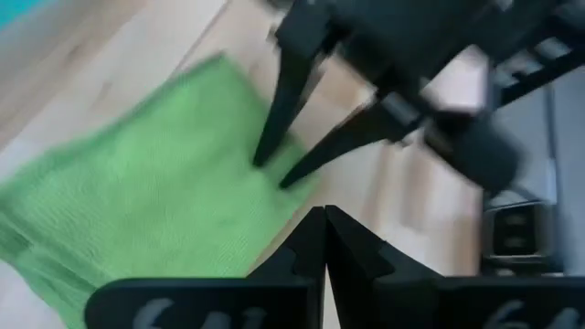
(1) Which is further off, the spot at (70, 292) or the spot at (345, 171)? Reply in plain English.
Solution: It would be the spot at (345, 171).
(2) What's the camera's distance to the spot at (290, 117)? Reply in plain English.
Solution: 6.6 inches or so.
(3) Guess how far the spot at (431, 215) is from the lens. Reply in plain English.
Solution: The depth is 9.5 inches.
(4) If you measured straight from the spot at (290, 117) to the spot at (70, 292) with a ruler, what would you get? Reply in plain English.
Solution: Around 5.5 inches.
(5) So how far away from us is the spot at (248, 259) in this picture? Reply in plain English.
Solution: Roughly 7.0 inches from the viewpoint.
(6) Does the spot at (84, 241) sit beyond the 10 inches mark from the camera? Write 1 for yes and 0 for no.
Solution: 0
